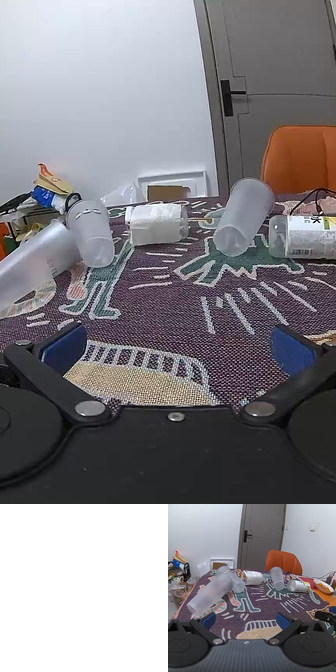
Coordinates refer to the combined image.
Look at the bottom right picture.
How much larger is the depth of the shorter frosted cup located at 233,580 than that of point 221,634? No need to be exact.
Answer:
About 163 millimeters
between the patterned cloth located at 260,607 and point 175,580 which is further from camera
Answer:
Point 175,580
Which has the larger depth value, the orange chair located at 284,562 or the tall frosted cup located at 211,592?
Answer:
The orange chair
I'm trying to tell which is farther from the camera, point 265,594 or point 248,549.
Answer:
Point 248,549
